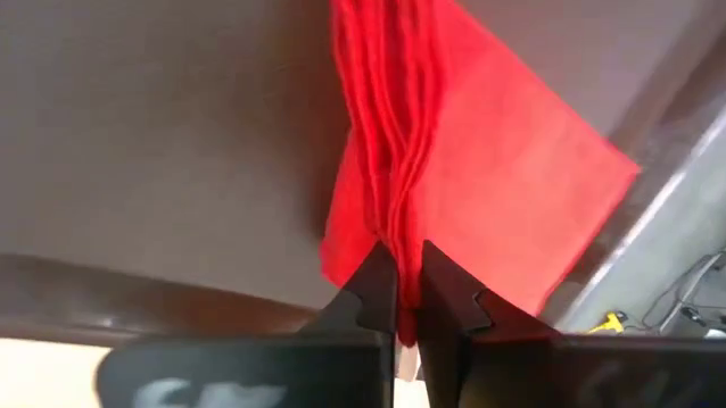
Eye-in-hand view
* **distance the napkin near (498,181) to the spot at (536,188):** 2.5 cm
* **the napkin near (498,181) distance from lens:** 17.8 cm
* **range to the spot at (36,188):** 12.3 cm
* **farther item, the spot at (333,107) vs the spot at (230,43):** the spot at (333,107)
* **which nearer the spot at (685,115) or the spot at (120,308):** the spot at (120,308)
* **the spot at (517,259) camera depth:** 20.3 cm
